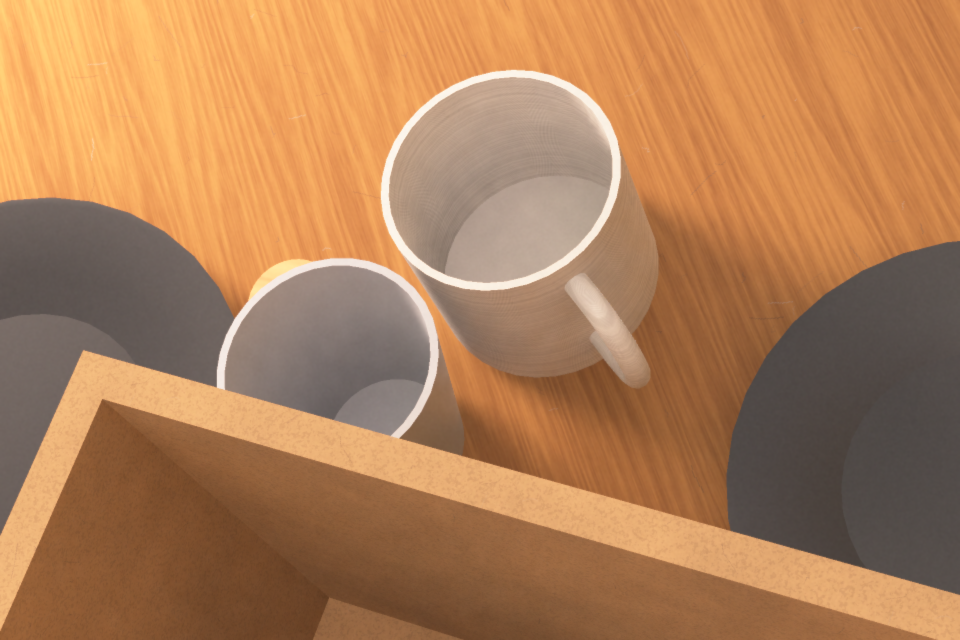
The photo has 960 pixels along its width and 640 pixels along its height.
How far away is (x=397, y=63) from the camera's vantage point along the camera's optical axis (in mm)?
875

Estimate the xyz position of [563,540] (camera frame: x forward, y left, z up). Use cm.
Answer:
(54.7, -2.3, -6.0)

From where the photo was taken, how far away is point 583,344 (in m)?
0.778

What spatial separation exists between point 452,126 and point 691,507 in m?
0.173

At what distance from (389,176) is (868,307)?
18.9cm

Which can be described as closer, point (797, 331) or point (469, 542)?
point (469, 542)

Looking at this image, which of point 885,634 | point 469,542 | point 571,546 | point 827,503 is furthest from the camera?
point 827,503

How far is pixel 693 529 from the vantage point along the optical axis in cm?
52.9

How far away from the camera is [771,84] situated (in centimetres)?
82.6

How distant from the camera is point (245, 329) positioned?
2.445 ft

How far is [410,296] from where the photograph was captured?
729mm

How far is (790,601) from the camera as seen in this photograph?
1.704ft

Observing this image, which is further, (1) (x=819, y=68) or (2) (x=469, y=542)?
(1) (x=819, y=68)

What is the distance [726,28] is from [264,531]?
0.993 feet

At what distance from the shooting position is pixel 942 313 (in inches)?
29.85

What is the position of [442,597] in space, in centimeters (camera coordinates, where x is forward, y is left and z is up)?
(69.3, 1.3, -9.6)
